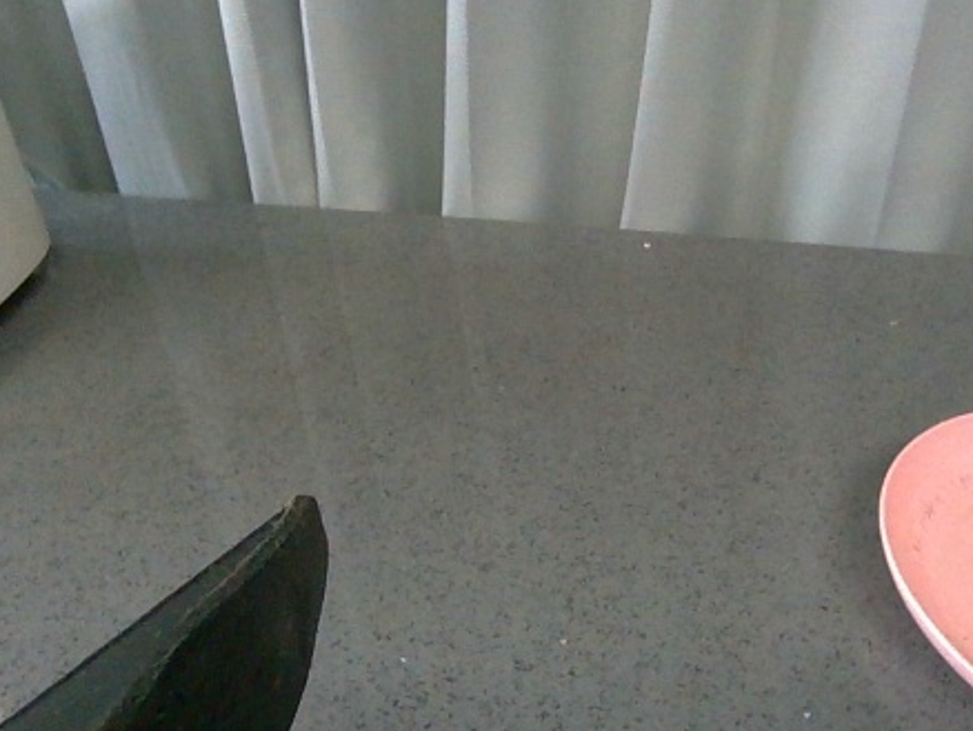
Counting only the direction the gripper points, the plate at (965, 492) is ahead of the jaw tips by 27.8 cm.
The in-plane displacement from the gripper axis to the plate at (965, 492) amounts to 18.3 cm right and 22.1 cm down.
